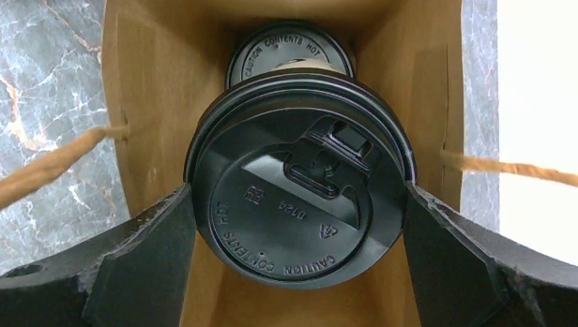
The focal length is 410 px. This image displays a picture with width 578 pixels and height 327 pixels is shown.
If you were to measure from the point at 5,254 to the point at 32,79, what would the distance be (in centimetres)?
13.2

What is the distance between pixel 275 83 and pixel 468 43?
0.553m

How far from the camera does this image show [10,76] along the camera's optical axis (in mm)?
295

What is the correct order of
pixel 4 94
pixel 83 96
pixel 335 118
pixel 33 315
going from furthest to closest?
pixel 83 96 → pixel 4 94 → pixel 335 118 → pixel 33 315

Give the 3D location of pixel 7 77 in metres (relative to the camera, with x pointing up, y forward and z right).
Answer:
(0.062, 0.294, -0.200)

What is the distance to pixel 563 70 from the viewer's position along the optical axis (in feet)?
1.945

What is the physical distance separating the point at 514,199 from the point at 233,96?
715 millimetres

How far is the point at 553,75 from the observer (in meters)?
0.605

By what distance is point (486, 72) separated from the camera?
2.060ft

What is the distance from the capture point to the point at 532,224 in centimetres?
69.5

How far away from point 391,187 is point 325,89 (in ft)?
0.136

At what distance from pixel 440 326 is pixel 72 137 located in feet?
1.006

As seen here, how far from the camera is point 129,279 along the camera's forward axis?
89mm

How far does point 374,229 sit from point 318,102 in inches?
2.02

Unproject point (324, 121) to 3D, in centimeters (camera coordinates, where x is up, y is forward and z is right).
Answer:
(1.4, 13.5, 1.2)

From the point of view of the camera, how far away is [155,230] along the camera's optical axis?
0.104 metres

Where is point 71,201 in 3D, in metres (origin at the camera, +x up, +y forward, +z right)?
(-0.030, 0.329, -0.172)

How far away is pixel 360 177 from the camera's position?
0.461ft

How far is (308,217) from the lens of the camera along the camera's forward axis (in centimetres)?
14.8

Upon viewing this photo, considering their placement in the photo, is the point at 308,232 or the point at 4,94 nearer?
the point at 308,232

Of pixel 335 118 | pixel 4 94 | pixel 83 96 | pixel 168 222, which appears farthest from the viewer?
pixel 83 96

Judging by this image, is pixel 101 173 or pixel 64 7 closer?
pixel 64 7
